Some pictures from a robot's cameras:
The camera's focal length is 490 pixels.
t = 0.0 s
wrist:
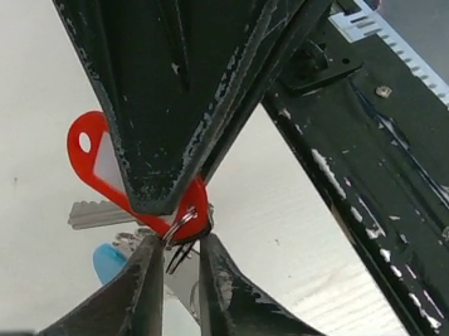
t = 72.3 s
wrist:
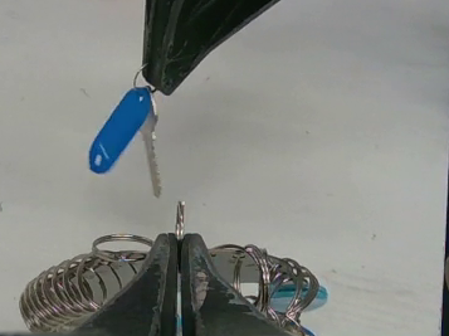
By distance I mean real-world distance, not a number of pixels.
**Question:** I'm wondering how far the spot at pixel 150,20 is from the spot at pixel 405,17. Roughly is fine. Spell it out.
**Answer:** Three hundred eighty-two millimetres.

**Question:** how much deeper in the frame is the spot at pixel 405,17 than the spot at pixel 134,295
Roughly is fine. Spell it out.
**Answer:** Four hundred sixteen millimetres.

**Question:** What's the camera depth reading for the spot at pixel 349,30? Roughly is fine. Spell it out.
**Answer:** Four hundred ninety-five millimetres.

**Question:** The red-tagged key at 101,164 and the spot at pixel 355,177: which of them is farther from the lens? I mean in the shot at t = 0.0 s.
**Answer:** The spot at pixel 355,177.

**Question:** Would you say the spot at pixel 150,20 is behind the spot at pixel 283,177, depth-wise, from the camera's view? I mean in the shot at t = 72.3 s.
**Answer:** No.

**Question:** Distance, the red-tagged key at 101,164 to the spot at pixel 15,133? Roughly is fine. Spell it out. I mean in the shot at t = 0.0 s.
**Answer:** Three hundred five millimetres.

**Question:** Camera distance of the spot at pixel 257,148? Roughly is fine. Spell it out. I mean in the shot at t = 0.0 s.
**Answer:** Three hundred eighty-three millimetres.

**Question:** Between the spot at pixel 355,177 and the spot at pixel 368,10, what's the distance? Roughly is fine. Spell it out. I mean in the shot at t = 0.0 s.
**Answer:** One hundred eighty-five millimetres.

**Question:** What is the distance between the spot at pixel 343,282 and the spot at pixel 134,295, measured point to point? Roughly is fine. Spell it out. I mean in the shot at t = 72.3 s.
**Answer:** Two hundred thirty-nine millimetres.

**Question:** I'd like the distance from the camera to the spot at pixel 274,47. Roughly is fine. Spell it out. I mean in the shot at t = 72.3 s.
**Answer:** Four hundred seventy-nine millimetres.

